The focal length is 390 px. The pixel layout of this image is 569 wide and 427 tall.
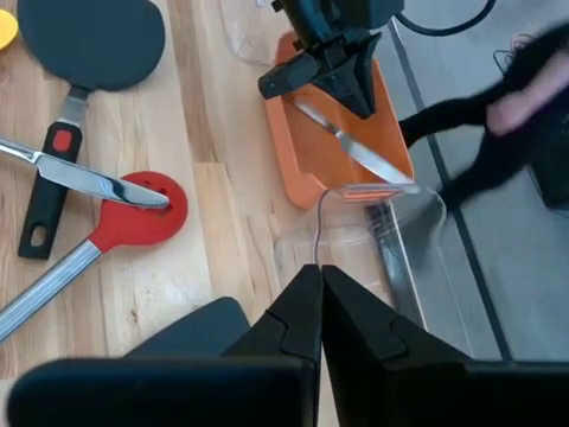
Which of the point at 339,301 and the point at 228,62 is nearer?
the point at 339,301

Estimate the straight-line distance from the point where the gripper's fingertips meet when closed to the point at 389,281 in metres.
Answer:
0.396

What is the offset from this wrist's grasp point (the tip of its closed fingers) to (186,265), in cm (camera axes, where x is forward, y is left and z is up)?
(26.3, 10.4, -3.0)

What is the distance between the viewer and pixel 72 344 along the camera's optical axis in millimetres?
307

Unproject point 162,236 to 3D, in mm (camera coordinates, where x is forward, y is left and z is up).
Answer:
(342, 107, -21)

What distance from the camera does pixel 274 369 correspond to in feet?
0.114

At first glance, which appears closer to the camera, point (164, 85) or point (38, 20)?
point (38, 20)

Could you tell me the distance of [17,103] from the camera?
0.347m

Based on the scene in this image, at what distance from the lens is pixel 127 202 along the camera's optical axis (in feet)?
1.059

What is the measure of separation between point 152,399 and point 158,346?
0.315 meters

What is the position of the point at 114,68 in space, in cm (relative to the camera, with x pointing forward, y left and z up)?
(38.8, 17.1, 14.6)

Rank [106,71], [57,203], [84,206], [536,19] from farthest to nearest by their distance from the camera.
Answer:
[536,19] > [106,71] > [84,206] > [57,203]

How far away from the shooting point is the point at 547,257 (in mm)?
2232

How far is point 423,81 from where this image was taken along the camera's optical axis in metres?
2.268

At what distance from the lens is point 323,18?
0.352 m

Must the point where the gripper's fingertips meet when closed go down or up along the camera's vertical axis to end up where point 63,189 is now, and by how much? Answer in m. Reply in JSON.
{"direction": "up", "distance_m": 0.039}

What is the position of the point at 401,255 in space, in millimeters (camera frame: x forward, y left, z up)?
(476, -144, -52)

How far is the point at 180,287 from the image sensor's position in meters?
0.362

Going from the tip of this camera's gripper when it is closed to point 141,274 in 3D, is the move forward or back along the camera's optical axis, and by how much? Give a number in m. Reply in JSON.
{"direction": "forward", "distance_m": 0.241}

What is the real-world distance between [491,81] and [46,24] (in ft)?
9.572

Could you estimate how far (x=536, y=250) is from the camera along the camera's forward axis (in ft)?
7.235

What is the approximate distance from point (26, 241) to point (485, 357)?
1915 mm

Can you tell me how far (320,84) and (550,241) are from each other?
2.495 meters

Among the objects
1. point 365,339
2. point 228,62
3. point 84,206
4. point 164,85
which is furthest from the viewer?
point 228,62

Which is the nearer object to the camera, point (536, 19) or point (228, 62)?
point (228, 62)

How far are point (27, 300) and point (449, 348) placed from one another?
30.7 cm

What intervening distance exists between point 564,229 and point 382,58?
1582 millimetres
